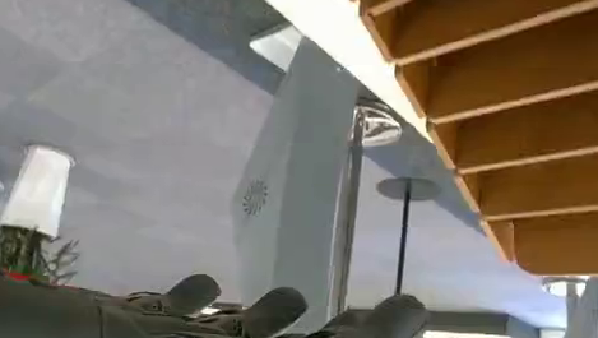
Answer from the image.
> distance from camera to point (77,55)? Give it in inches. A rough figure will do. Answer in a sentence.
In camera coordinates, point (77,55) has a depth of 74 in.
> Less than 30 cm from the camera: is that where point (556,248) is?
Yes
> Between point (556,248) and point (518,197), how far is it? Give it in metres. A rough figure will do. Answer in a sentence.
Point (518,197) and point (556,248) are 0.03 m apart.
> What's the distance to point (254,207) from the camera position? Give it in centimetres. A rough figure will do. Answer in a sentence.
The camera is separated from point (254,207) by 141 cm.
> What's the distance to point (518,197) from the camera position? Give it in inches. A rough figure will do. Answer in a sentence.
In camera coordinates, point (518,197) has a depth of 9 in.
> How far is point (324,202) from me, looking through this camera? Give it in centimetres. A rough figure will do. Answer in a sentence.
Point (324,202) is at a depth of 142 cm.
